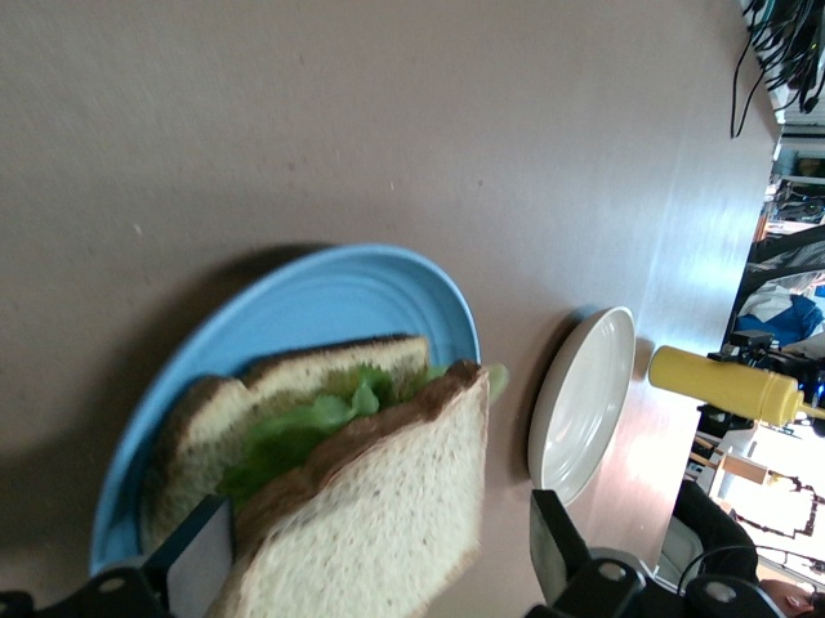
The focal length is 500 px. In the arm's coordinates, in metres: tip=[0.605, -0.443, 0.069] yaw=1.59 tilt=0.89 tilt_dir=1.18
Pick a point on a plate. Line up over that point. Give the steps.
Plate: at (356, 290)
Spot straight below the gripper: (354, 483)
Gap right in the picture ≈ 0.053 m
Gap up in the picture ≈ 0.044 m
Picture right, in the arm's axes = (cos(yaw), sin(yaw)) = (cos(1.59), sin(1.59)) = (-0.019, 1.000)
Picture up, in the arm's axes = (-sin(yaw), cos(yaw)) = (-1.000, -0.019)
Move = gap right · picture right + gap up · picture up = 0.053 · (-0.019, 1.000) + 0.044 · (-1.000, -0.019) = (-0.045, 0.052) m
New position = tip + move = (0.605, -0.443) + (-0.045, 0.052) = (0.560, -0.391) m
Length of the move = √((-0.045)² + 0.052²) = 0.069 m
Lined up to begin with (within 0.02 m)? 0.069 ≥ 0.02, so no
